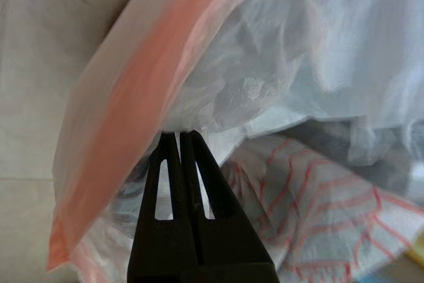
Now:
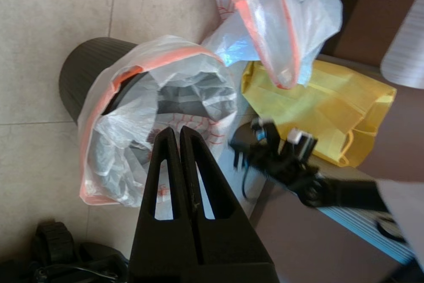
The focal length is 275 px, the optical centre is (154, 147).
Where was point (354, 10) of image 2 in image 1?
out of view
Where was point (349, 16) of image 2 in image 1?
out of view
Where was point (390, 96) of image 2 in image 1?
out of view
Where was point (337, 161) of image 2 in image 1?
out of view
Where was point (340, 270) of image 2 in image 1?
out of view
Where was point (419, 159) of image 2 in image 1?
out of view
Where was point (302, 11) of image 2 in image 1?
out of view
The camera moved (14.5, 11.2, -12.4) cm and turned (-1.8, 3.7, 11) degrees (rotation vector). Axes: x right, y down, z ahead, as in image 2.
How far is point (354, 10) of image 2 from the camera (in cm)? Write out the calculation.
In image 1: out of view, so can't triangulate
Depth ≈ 79.0 cm
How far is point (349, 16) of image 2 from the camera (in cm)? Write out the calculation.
In image 1: out of view, so can't triangulate
Depth ≈ 80.9 cm
